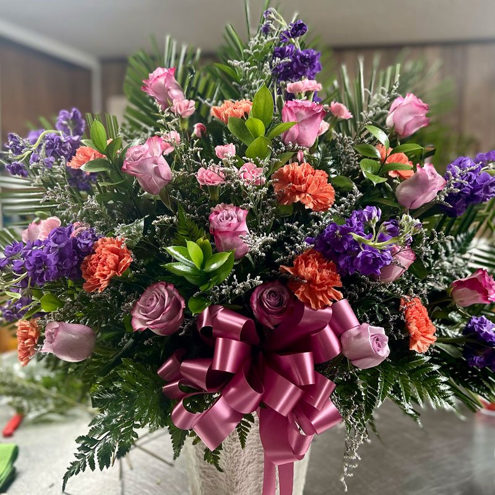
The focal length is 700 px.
open gripper how much for the green leaf located at column 263, row 106? Roughly is fine. Use a full sentence. Answer: From the image, the width of the green leaf located at column 263, row 106 is estimated at 2 centimetres.
For a 4.8 centimetres opening, is the purple flower cluster located at column 351, row 247 narrow enough? Answer: no
What's the grasp width for the pink rose located at column 148, row 165? Roughly is fine. Use a full sentence. Answer: A grasp on the pink rose located at column 148, row 165 requires a jaw opening of about 5 centimetres.
Distance of the green leaf located at column 263, row 106 from the lens? Roughly is fine. Use a full sentence. Answer: The distance between the camera and the green leaf located at column 263, row 106 comes out to 78 centimetres.
